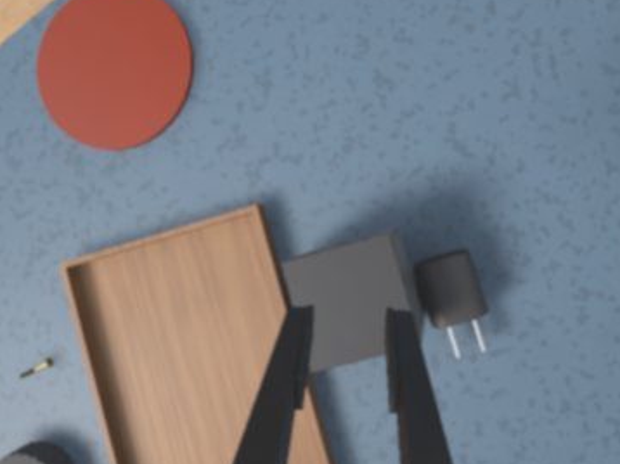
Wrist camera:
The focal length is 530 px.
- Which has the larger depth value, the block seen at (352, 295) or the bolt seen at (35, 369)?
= bolt
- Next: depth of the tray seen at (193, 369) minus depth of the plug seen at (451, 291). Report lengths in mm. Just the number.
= 57
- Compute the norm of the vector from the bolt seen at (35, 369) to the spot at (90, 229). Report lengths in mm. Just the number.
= 87
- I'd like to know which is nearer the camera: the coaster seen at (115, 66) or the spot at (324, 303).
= spot at (324, 303)
